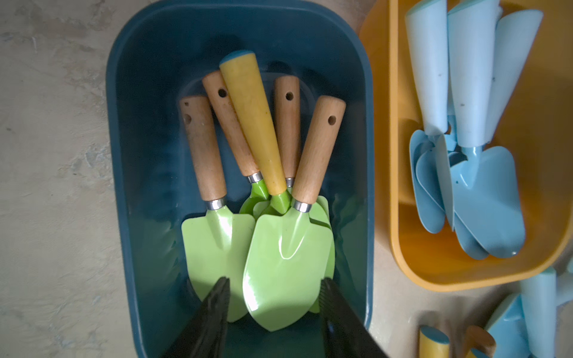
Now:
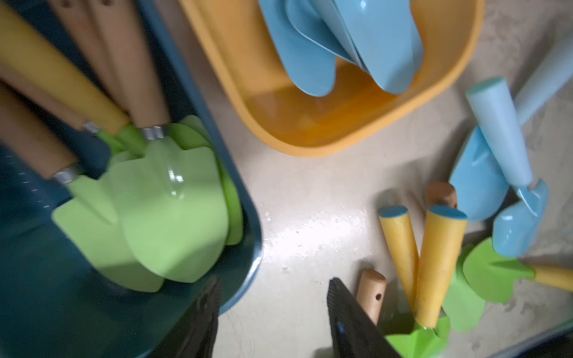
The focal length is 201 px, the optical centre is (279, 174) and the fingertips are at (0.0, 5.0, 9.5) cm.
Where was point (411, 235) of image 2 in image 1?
out of view
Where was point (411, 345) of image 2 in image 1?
out of view
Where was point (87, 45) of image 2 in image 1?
[288, 127]
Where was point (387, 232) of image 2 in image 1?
[423, 350]
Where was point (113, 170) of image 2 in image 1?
[259, 220]
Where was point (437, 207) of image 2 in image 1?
[478, 351]
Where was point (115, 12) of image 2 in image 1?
[331, 129]
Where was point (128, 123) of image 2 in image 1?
[285, 189]
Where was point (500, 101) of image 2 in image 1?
[546, 285]
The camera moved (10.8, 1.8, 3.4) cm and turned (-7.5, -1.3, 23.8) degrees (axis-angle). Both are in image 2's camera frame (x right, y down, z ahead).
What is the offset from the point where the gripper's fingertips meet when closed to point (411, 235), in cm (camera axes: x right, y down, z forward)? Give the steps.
Same point in image 1: out of view, so can't triangulate
Depth by eye ~ 18.7 cm
Right of the camera ~ 12.4 cm
Down from the camera ~ 5.4 cm
Offset = (right, down, depth) - fingertips = (12.4, 5.4, 18.7) - (0.0, 5.0, 9.5) = (12.4, 0.4, 9.2) cm
Between the fingers? no
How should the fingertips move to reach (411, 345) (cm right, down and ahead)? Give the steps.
Same point in image 1: out of view, so can't triangulate
Depth by eye ~ 19.3 cm
Right of the camera ~ 12.8 cm
Down from the camera ~ 15.5 cm
Offset = (right, down, depth) - fingertips = (12.8, 15.5, 19.3) - (0.0, 5.0, 9.5) = (12.8, 10.5, 9.8) cm
Between the fingers? no
